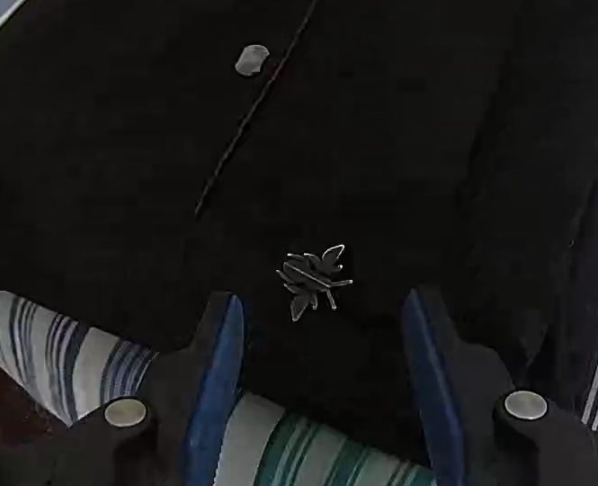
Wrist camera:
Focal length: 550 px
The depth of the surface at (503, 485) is 6.9 cm.
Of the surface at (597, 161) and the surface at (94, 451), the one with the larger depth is the surface at (597, 161).
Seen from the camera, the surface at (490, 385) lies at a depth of 8.6 cm.
